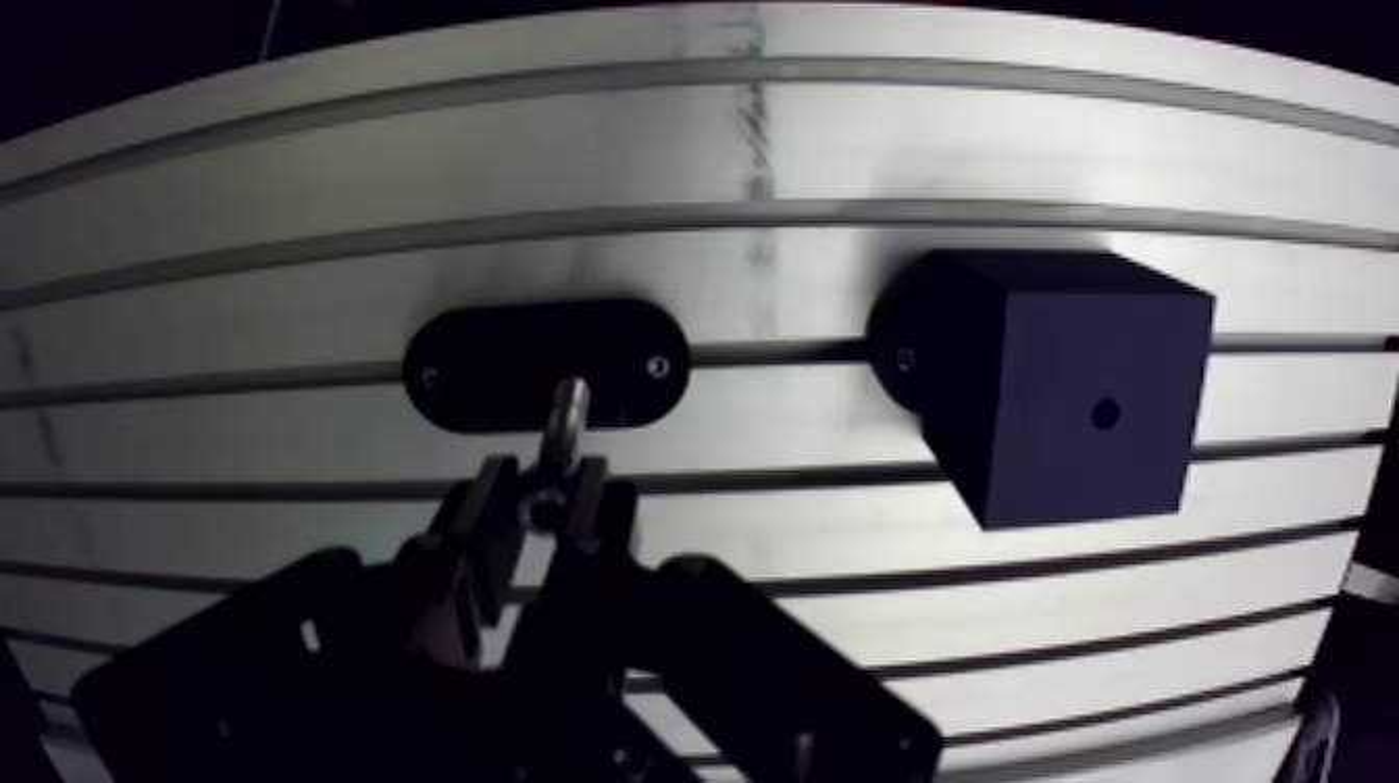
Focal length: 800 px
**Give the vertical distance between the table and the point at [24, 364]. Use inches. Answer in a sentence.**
It's 0.0 inches up.

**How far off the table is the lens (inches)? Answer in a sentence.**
The camera is at 10.8 inches.

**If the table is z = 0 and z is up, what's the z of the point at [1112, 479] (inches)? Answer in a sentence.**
It's 2.8 inches up.

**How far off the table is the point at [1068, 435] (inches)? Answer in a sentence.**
Its height is 2.8 inches.

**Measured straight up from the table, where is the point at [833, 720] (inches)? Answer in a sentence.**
Its height is 7.8 inches.

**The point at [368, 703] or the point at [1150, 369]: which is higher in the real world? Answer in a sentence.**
The point at [368, 703] is higher.

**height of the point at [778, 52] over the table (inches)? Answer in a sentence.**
It's 0.0 inches up.

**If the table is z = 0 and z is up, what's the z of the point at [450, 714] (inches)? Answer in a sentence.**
It's 8.0 inches up.

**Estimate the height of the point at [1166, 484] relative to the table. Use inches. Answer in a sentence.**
Its height is 2.8 inches.

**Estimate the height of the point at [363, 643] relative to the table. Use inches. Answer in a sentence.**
Its height is 7.5 inches.

